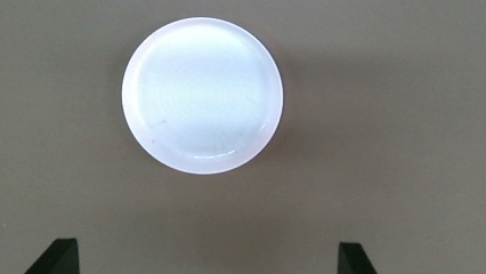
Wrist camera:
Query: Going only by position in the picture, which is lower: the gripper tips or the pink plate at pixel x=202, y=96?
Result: the gripper tips
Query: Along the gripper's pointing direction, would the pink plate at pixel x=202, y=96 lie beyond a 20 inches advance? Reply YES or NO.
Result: NO
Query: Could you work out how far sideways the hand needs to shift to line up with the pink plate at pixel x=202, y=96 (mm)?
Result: left: 31 millimeters
